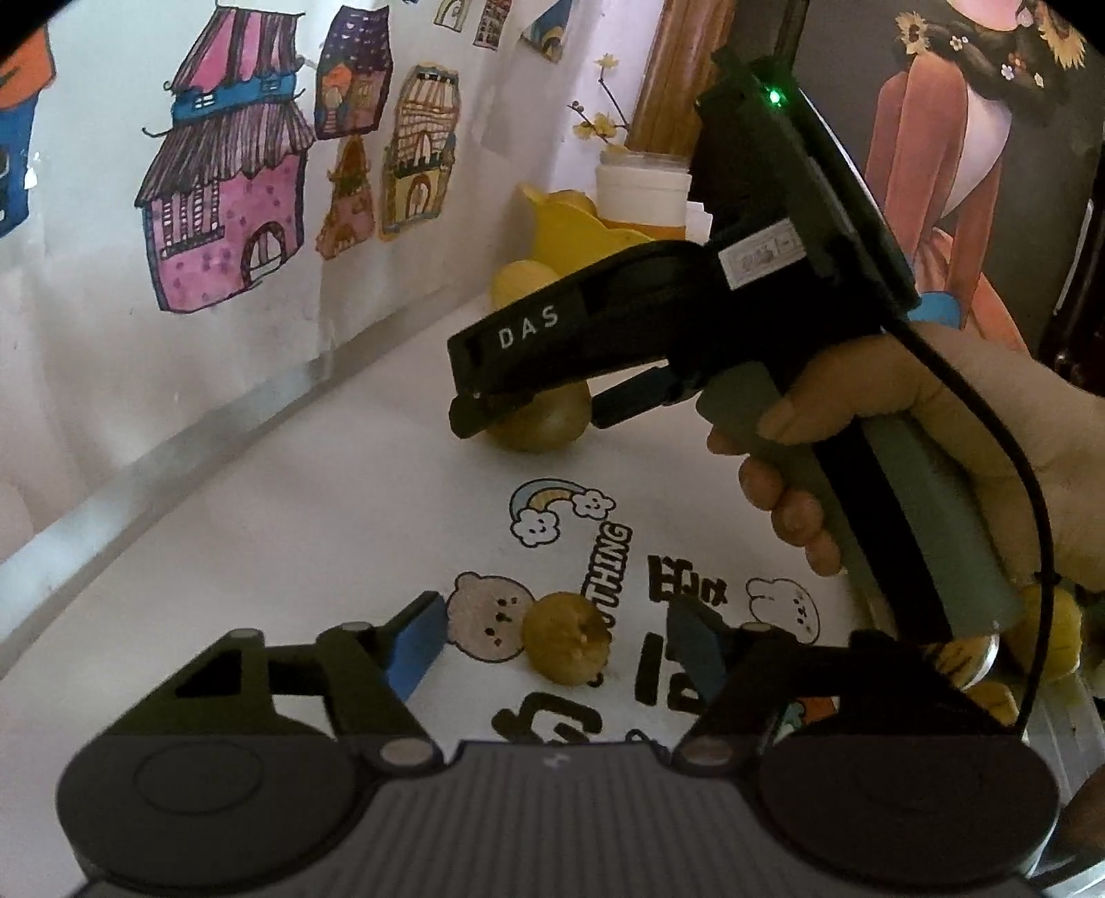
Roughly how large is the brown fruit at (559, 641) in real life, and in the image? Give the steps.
Physical size ≈ 2.5 cm
Endpoints: (528, 655), (605, 623)
Size in the image = sqrt((605 - 528)^2 + (655 - 623)^2) = 83 px
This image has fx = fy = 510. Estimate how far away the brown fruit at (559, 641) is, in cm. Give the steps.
Distance = focal length * physical size / size in the image = 510 * 2.5 / 83 = 15.4 cm
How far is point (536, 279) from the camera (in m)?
0.36
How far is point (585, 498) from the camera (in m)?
0.24
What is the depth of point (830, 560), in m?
0.15
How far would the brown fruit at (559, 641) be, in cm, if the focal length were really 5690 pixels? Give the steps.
Distance = focal length * physical size / size in the image = 5690 * 2.5 / 83 = 171.4 cm
